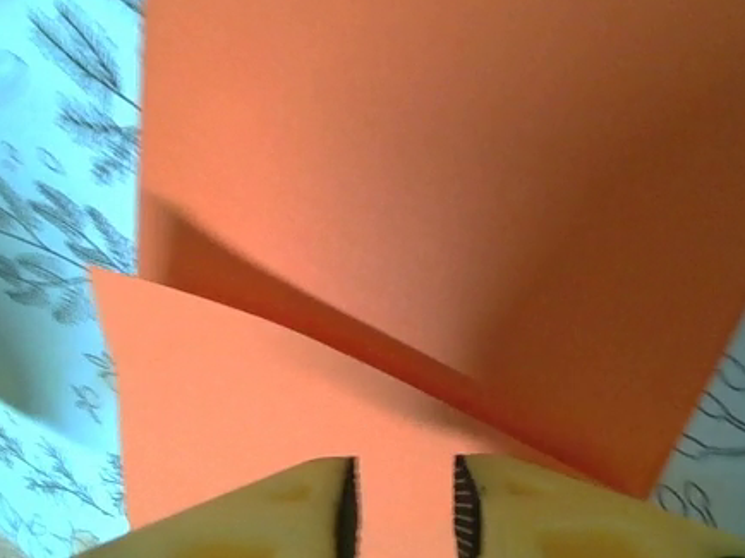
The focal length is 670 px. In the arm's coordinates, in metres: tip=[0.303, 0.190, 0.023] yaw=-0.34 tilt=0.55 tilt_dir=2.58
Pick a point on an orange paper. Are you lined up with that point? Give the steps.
Orange paper: pixel (503, 84)
Spot straight below the gripper: (455, 432)
Gap right in the picture ≈ 0.006 m
Gap up in the picture ≈ 0.054 m
Picture right, in the arm's axes = (cos(yaw), sin(yaw)) = (cos(-0.34), sin(-0.34)) = (0.943, -0.333)
Picture up, in the arm's axes = (-sin(yaw), cos(yaw)) = (0.333, 0.943)
Move = gap right × picture right + gap up × picture up = 0.006 × (0.943, -0.333) + 0.054 × (0.333, 0.943) = (0.024, 0.049) m
New position = tip + move = (0.303, 0.190) + (0.024, 0.049) = (0.327, 0.239) m
Length of the move = √(0.024² + 0.049²) = 0.055 m
Lined up (within 0.02 m)? 0.055 ≥ 0.02, so no
